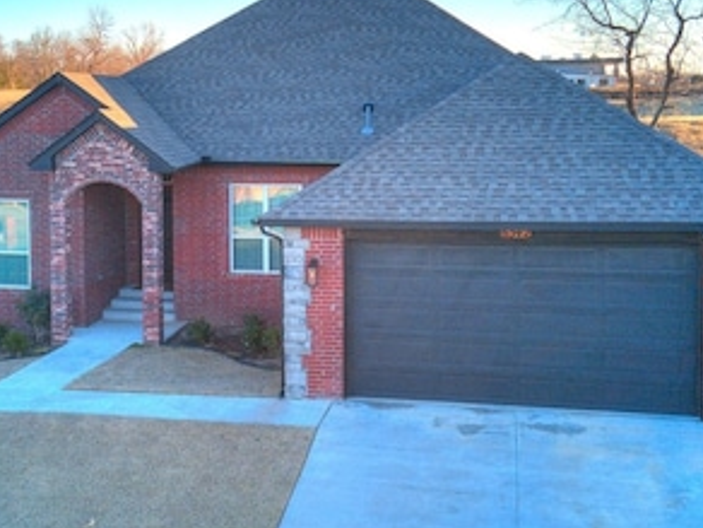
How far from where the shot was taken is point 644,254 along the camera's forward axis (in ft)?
46.2

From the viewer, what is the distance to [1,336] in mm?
18755

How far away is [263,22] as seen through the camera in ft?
76.7

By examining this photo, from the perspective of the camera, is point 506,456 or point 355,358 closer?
point 506,456

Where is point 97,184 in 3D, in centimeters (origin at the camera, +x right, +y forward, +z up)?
(-453, 1936, 140)

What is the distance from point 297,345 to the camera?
14830 mm

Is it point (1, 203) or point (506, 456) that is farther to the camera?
point (1, 203)

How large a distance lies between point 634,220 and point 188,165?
8.14 meters

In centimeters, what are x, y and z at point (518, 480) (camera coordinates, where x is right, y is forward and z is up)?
(181, 1182, -236)

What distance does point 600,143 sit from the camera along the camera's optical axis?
49.8 ft

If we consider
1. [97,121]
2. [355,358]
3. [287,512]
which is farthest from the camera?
[97,121]

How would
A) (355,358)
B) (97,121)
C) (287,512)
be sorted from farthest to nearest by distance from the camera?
1. (97,121)
2. (355,358)
3. (287,512)

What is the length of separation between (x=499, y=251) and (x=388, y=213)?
1.53m

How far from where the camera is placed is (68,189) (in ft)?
60.5

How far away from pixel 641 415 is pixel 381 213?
4.24 m

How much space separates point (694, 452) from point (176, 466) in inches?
235

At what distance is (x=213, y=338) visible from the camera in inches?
743

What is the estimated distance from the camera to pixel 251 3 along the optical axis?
23921 mm

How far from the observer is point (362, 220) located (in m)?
14.5

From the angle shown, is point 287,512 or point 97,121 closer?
point 287,512

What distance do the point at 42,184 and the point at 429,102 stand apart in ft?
23.8

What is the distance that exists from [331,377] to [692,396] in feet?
15.3

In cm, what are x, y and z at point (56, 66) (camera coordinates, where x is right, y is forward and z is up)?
(-2067, 7664, 1375)
